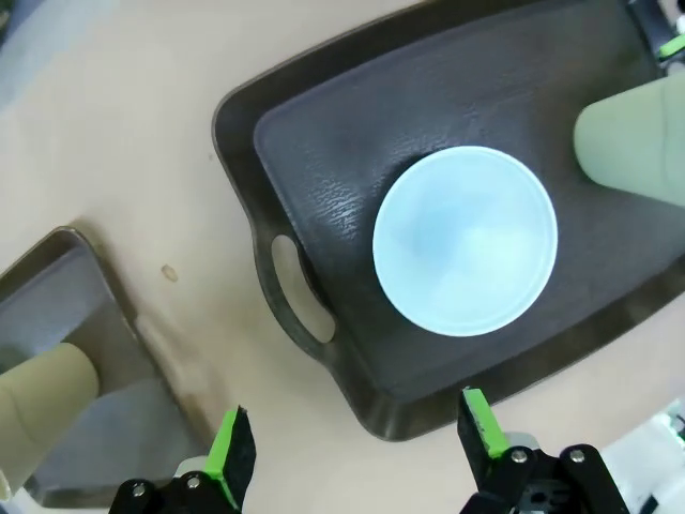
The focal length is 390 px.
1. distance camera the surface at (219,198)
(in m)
0.266 m.
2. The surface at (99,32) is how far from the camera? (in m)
0.229 m.
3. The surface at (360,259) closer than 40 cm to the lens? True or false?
True.
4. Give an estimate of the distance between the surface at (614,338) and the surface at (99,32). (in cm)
49.9 cm.
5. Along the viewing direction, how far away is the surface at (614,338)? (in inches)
10.7 in.
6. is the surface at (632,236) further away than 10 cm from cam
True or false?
True.
